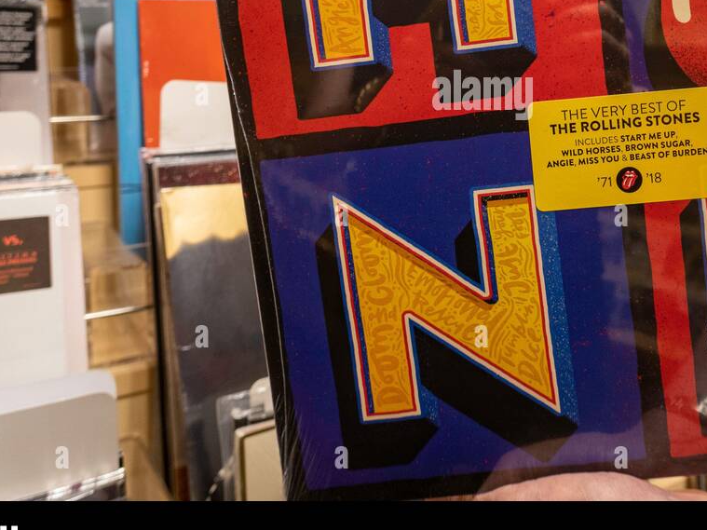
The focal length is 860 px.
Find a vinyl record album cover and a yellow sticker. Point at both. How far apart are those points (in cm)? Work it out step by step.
Vinyl record album cover: at (207, 302), depth: about 56.3 cm
Yellow sticker: at (626, 149), depth: about 39.6 cm
Offset in the image plane: about 26.6 cm
Depth offset = 56.3 - 39.6 = 16.7 cm
Straight-line distance = sqrt(offset in the image plane^2 + depth offset^2) = sqrt(26.6^2 + 16.7^2) = 31.4 cm
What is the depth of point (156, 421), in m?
0.594
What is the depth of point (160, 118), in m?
0.618
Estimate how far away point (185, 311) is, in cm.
55.8
